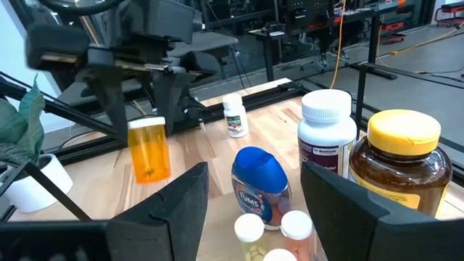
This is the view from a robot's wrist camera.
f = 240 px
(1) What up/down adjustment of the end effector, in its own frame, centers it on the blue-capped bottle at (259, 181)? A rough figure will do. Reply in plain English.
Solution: You'd move 3in down.
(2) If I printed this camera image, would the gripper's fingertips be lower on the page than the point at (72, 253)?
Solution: No.
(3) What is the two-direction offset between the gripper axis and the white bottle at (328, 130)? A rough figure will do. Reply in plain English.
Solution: Go 3in to the right and 1in down.
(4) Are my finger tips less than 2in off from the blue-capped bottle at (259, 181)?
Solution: No
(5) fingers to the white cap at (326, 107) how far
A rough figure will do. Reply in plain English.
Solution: Approximately 6in.
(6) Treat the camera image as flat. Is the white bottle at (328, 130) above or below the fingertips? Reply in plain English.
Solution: In the camera image, the white bottle at (328, 130) is above the fingertips.
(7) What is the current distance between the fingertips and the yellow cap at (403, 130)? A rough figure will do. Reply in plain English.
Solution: Distance is 5in.
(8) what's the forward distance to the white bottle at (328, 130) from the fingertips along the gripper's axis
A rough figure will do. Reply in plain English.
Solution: 5in in the pointing direction.
